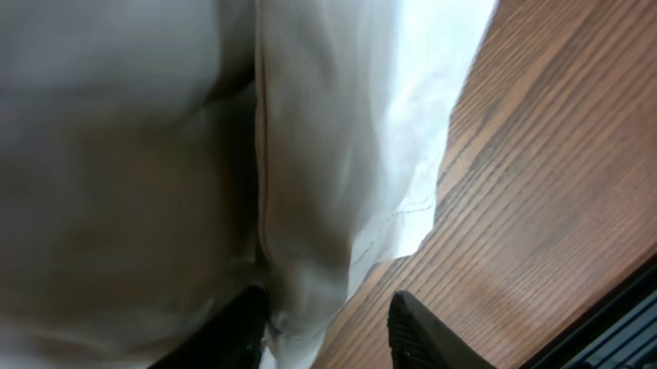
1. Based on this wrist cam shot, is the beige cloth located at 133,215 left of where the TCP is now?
Yes
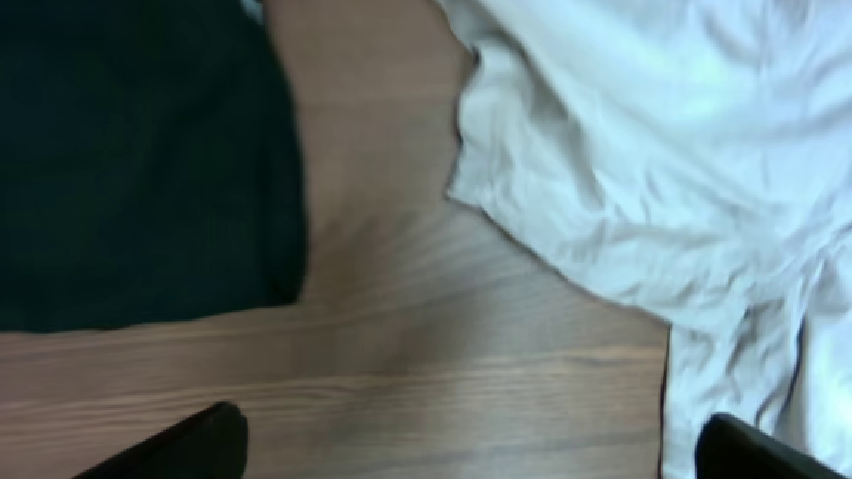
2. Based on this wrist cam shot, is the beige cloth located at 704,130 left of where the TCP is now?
No
